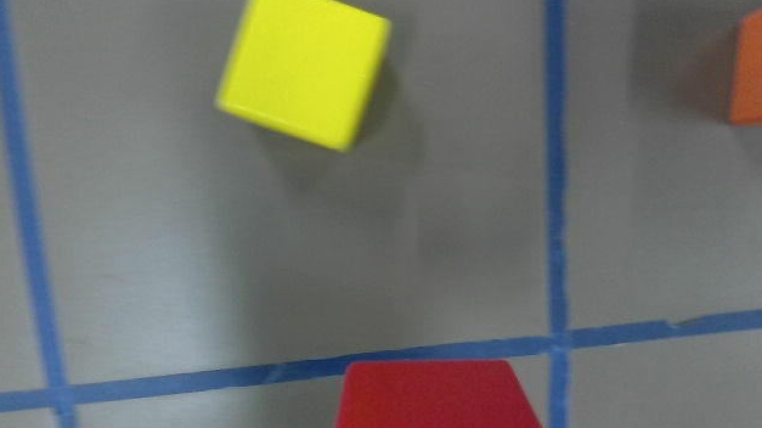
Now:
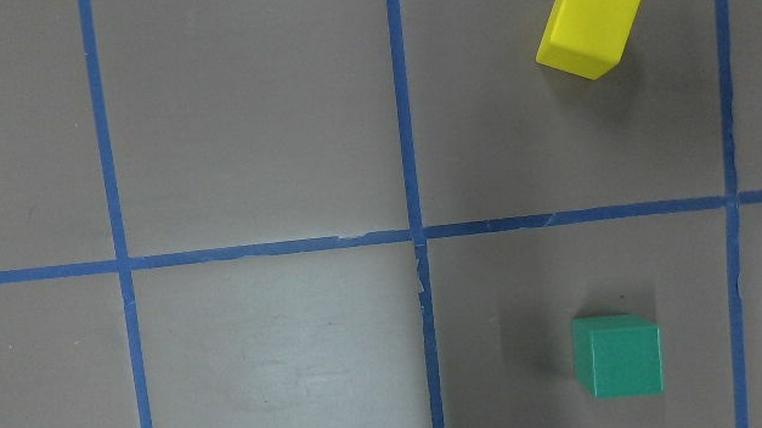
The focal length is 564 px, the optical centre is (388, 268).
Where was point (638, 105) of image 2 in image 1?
[414, 194]
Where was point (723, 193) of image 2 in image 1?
[546, 332]
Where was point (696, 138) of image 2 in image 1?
[506, 248]
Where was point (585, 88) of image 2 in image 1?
[331, 164]
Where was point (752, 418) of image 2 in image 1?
out of view
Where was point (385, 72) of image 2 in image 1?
out of view
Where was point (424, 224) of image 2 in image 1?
[70, 381]
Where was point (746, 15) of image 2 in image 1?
[588, 51]
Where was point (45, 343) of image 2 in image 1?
out of view
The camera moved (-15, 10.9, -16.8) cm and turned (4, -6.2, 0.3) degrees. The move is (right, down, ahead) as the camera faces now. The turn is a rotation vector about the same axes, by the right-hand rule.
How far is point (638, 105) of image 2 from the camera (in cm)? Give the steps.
In image 1: (414, 194)
Lens distortion: small
With the camera's turn undone = (414, 194) rotated by (-4, 6.2, -0.3) degrees = (475, 233)
Disparity in x = 475 - 638 = -163 px
Pixels from centre = 475 - 388 = 87 px
Depth = (focal length · move right - pixels from centre · move ahead) / disparity = (564 · (-15) - 87 · (-16.8)) / (-163) = (-8460 - (-1461.6)) / (-163) = -6998.4 / (-163) = 42.9 cm
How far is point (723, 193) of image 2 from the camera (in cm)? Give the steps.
In image 1: (546, 332)
Lens distortion: small
With the camera's turn undone = (546, 332) rotated by (-4, 6.2, -0.3) degrees = (617, 374)
Disparity in y = 374 - 193 = 181 px
Pixels from centre = 374 - 268 = 106 px
Depth = (focal length · move down - pixels from centre · move ahead) / disparity = (564 · 10.9 - 106 · (-16.8)) / 181 = (6147.6 - (-1780.8)) / 181 = 7928.4 / 181 = 43.8 cm
